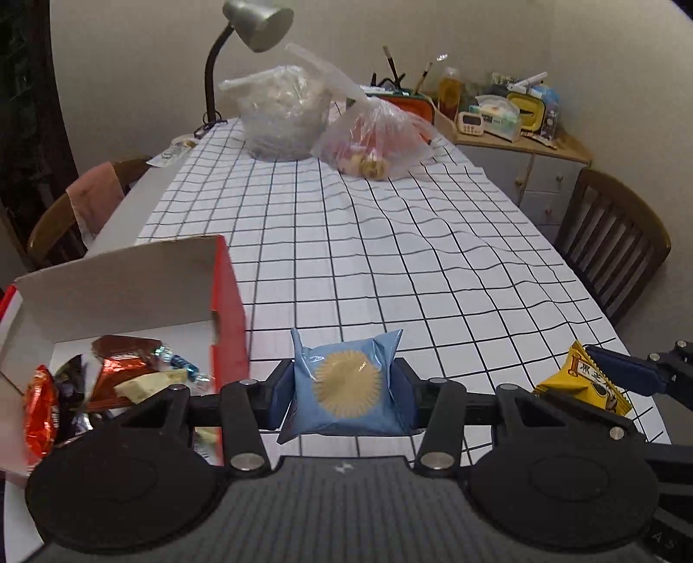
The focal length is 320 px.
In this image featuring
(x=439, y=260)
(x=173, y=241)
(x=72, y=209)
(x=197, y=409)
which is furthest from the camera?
(x=72, y=209)

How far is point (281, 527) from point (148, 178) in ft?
2.582

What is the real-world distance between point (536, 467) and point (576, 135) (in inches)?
51.71

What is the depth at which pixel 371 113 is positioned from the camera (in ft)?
1.752

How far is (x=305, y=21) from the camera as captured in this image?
0.733m

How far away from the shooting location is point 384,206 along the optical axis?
524 mm

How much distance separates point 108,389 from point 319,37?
1.037 meters

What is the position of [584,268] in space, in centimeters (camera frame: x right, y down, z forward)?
(86.1, -7.0, 91.6)

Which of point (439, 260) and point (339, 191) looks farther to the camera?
point (339, 191)

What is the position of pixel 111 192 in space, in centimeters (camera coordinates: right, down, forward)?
(-60.0, -24.7, 65.6)

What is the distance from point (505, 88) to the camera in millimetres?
868

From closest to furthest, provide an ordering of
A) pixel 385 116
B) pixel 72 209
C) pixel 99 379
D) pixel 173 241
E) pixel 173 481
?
pixel 173 481 < pixel 99 379 < pixel 173 241 < pixel 385 116 < pixel 72 209

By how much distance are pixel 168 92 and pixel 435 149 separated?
0.845 m

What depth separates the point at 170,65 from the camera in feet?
2.405

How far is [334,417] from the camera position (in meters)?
0.133

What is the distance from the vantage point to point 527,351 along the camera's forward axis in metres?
0.318

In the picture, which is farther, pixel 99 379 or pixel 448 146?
pixel 448 146

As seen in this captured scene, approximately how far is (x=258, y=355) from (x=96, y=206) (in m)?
0.688

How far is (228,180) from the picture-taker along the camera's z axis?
0.597m

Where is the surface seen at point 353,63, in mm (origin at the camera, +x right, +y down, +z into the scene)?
(33, -716, 851)

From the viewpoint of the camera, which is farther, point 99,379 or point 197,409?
point 99,379

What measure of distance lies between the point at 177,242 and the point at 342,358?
0.673ft

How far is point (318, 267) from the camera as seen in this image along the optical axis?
16.22 inches
